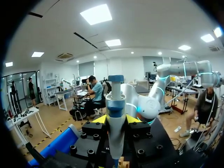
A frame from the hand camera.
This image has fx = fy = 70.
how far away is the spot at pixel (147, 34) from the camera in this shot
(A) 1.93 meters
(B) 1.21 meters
(A) 1.93 meters
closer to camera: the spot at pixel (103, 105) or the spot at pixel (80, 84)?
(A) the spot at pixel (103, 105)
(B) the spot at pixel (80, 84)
(A) the spot at pixel (103, 105)
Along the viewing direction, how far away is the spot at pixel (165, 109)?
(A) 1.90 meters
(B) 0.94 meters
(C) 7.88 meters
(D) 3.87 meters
(A) 1.90 meters
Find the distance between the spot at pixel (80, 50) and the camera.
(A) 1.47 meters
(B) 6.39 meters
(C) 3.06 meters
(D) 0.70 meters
(C) 3.06 meters
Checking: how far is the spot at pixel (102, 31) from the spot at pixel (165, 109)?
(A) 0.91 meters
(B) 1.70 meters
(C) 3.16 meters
(C) 3.16 meters
